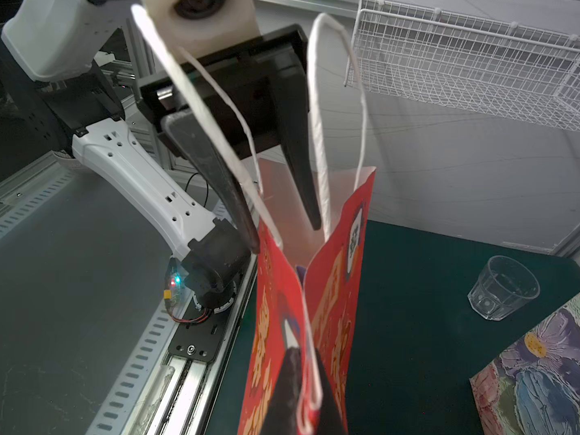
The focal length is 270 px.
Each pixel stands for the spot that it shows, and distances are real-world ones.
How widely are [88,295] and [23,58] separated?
0.328 m

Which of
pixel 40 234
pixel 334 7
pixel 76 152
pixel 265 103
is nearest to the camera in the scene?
pixel 265 103

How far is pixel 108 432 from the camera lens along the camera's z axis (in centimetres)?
35.4

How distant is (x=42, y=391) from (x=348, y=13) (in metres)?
0.670

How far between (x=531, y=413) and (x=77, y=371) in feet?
1.924

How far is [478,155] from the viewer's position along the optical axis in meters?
0.555

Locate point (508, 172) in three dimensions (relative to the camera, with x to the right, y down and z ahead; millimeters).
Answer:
(466, -89, 567)

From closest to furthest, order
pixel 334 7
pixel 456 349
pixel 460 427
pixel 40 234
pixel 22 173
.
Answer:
1. pixel 460 427
2. pixel 334 7
3. pixel 456 349
4. pixel 40 234
5. pixel 22 173

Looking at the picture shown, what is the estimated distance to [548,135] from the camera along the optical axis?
511 millimetres

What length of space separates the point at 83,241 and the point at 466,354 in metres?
0.722

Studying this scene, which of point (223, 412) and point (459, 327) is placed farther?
point (459, 327)

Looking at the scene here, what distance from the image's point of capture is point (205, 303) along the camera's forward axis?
1.444 ft

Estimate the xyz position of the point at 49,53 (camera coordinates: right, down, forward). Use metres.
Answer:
(-0.251, -0.160, 0.289)

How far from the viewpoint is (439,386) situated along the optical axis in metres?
0.430

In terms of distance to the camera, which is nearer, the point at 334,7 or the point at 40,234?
the point at 334,7

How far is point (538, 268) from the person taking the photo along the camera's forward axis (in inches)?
24.80

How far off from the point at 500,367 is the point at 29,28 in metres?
0.680

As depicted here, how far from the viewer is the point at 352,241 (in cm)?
15.9

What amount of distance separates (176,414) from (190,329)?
10.2cm

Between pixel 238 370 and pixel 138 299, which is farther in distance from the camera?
pixel 138 299

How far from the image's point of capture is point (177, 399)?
0.383 m

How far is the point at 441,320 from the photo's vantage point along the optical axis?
51.0 cm

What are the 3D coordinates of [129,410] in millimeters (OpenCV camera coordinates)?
(-208, 232, 370)
